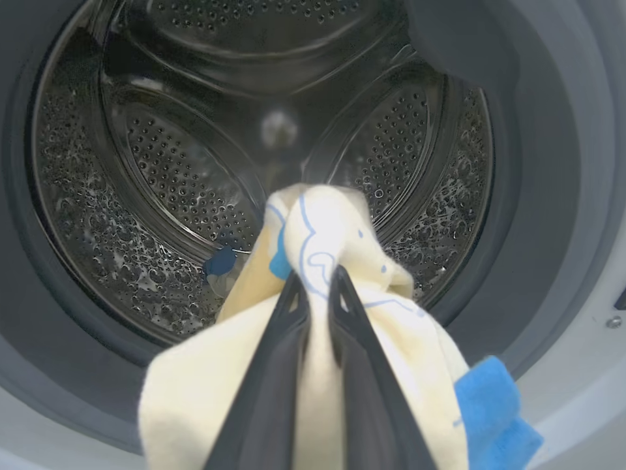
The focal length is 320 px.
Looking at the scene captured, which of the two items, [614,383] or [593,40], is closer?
[593,40]

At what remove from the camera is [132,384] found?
227mm

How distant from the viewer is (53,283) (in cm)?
20.0

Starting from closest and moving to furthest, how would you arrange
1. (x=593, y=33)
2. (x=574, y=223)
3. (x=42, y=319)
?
(x=593, y=33) → (x=574, y=223) → (x=42, y=319)

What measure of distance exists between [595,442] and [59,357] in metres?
0.372

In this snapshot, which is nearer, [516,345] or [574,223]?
[574,223]

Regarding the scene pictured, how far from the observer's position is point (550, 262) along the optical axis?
0.517 ft

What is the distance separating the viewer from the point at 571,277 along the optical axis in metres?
0.151

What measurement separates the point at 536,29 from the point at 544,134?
0.044 m

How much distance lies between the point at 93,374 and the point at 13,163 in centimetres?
13.5

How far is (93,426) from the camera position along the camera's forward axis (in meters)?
0.191

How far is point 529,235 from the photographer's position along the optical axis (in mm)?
164

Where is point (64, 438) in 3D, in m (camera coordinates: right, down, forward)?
(-0.144, 0.118, 0.184)

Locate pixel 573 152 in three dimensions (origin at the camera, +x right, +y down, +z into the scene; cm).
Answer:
(10.2, -3.2, 11.9)

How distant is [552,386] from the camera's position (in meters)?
0.209

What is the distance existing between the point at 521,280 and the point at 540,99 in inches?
4.12

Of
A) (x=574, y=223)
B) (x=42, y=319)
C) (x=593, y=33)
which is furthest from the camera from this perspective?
(x=42, y=319)

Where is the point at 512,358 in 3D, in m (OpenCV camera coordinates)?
(0.120, 0.074, 0.190)

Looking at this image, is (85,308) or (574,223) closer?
(574,223)

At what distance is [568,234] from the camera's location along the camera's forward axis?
5.55 inches

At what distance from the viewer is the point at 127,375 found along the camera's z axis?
228 millimetres

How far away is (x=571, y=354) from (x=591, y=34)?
0.183 m
